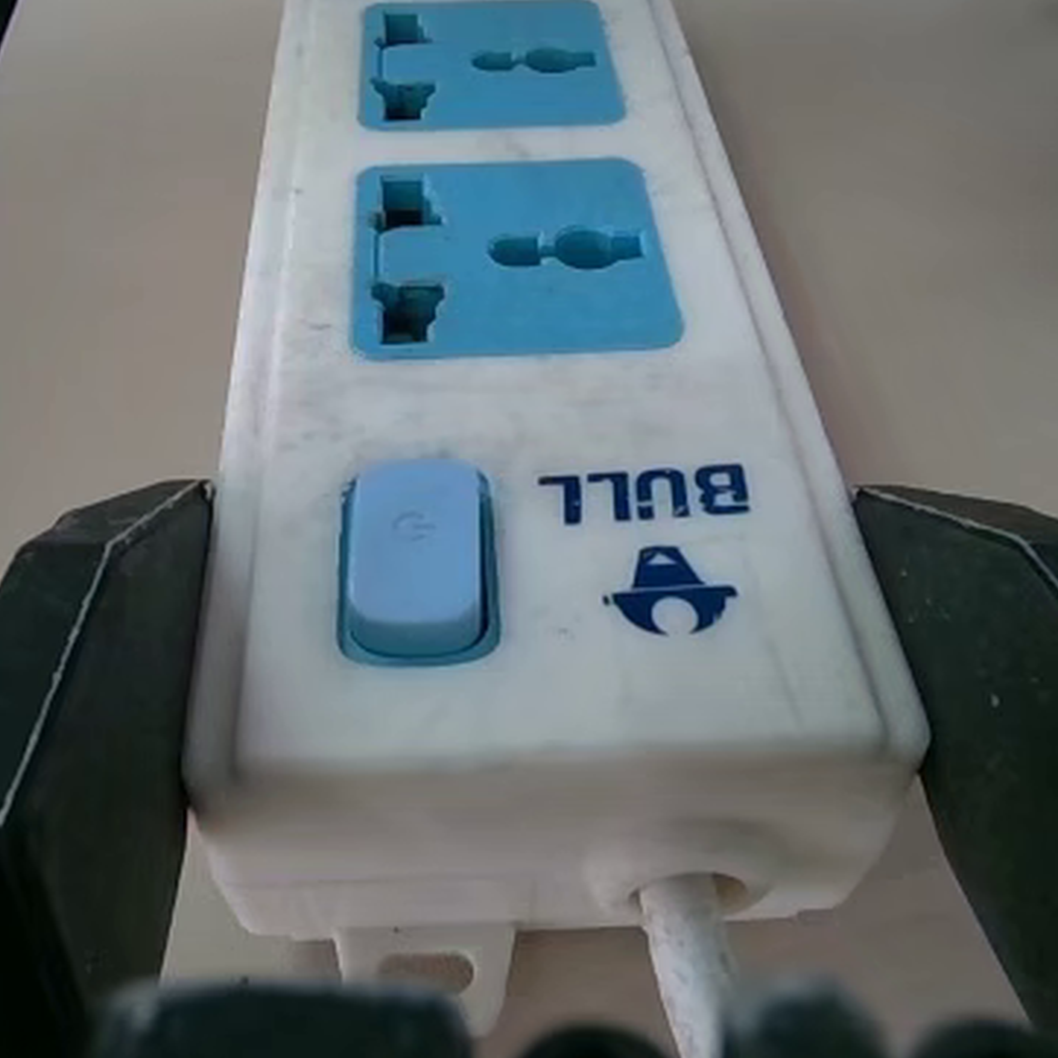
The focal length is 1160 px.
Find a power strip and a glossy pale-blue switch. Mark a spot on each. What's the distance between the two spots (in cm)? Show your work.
Power strip: pixel (547, 591), depth ≈ 9.0 cm
Glossy pale-blue switch: pixel (407, 559), depth ≈ 8.9 cm
Gap in the image plane ≈ 1.1 cm
Depth gap = 9.0 - 8.9 = 0.1 cm
Total distance = sqrt(gap in the image plane^2 + depth gap^2) = sqrt(1.1^2 + 0.1^2) = 1.1 cm
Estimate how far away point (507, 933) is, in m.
0.096
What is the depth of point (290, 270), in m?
0.121
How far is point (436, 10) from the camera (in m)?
0.161
